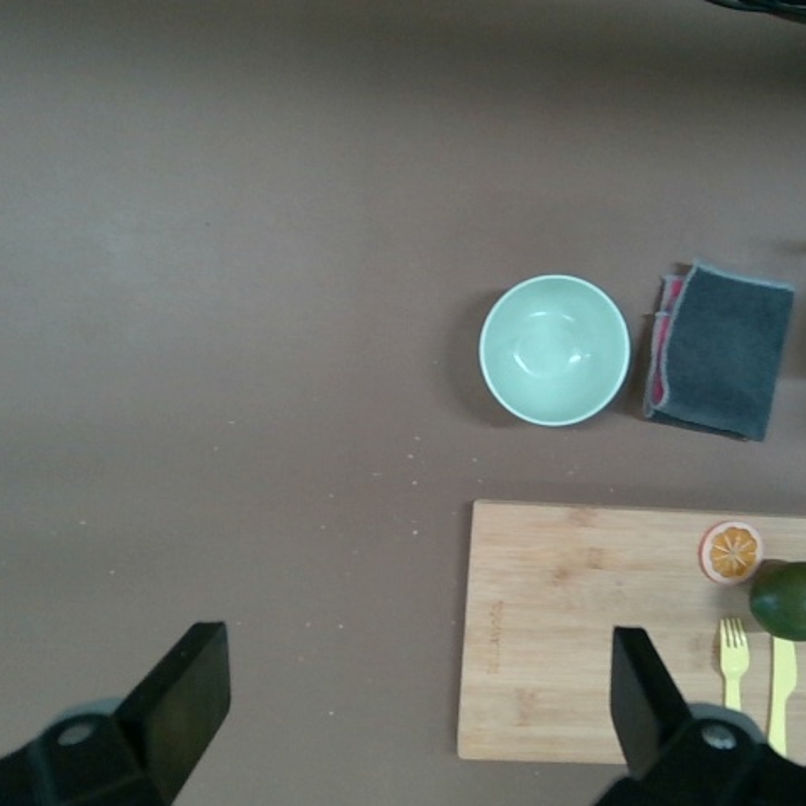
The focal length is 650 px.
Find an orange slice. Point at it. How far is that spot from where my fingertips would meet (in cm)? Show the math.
Where the fingertips would meet: at (426, 642), depth ≈ 16.4 cm
Orange slice: at (731, 546), depth ≈ 57.4 cm
Forward = object depth - fingertip depth = 57.4 - 16.4 = 41.0 cm
Right of the fingertips ≈ 24.3 cm
Down from the fingertips ≈ 6.5 cm
Distance = √(forward² + right² + down²) = √(41.0² + 24.3² + 6.5²) = 48.1 cm
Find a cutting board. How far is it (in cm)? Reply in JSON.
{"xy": [560, 575], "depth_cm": 57.2}
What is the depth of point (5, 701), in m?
0.572
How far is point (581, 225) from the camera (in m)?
0.564
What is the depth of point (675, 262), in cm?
57.0
